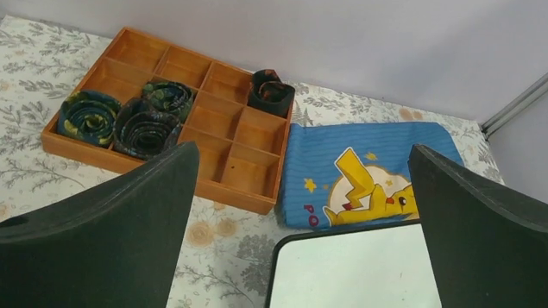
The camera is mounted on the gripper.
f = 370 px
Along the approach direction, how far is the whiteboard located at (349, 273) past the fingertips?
Still 2.0 inches.
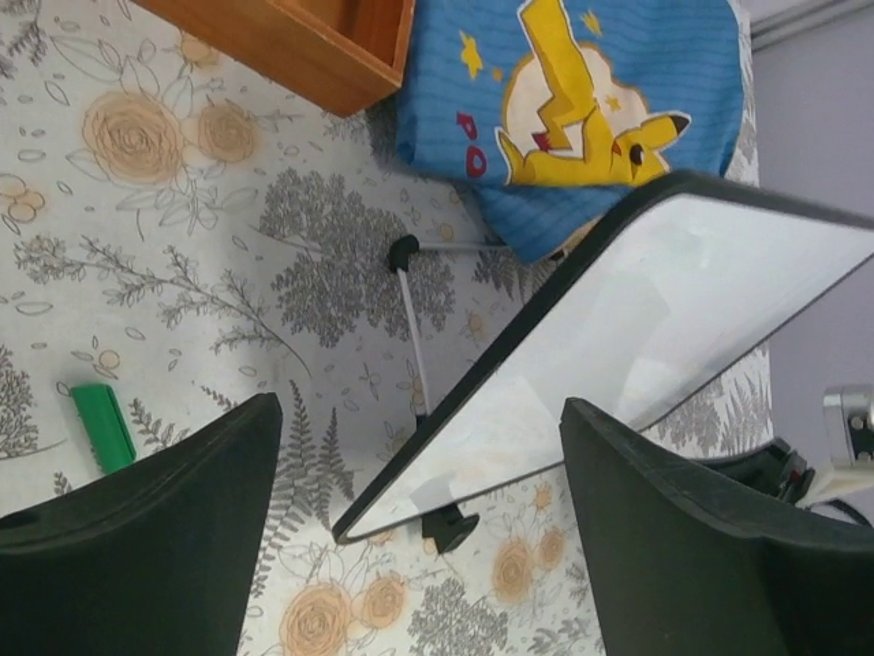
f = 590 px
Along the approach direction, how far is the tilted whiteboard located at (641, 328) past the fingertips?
Still 2.6 inches.
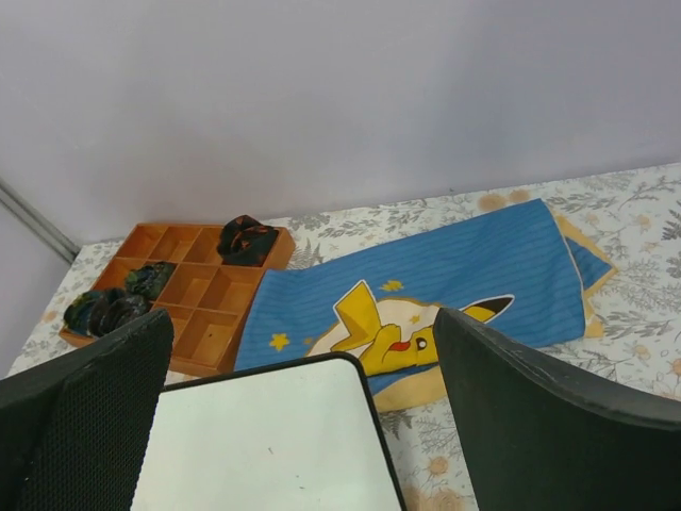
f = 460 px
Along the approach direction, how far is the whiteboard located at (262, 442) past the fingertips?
Still 2.5 inches.
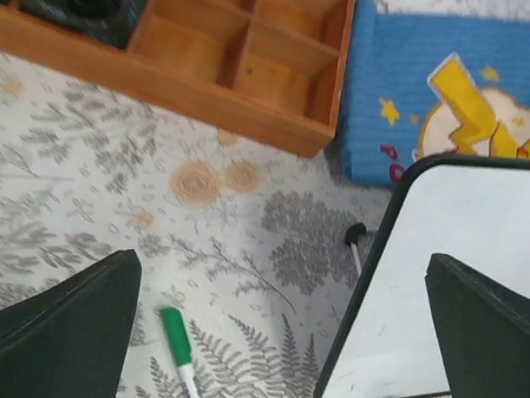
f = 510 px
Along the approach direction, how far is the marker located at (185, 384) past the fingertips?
Still 1.7 inches.
